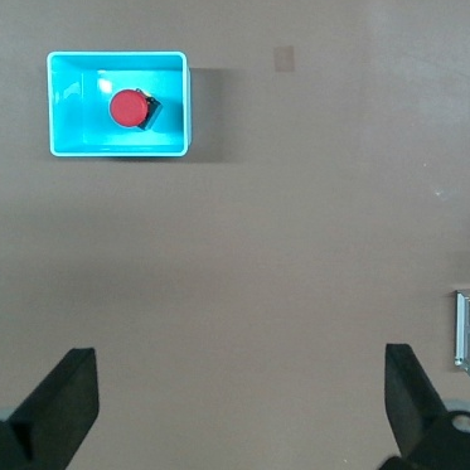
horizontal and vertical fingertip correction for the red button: 140 millimeters to the left and 103 millimeters up
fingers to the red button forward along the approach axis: 348 millimeters
